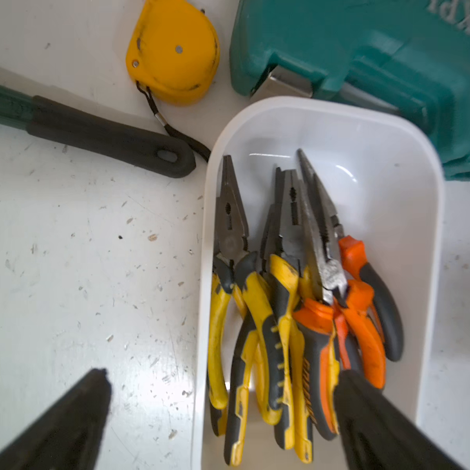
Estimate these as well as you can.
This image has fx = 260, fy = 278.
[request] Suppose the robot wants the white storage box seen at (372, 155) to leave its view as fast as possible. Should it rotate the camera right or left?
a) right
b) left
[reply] b)
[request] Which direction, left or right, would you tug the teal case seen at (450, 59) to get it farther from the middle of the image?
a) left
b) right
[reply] b)
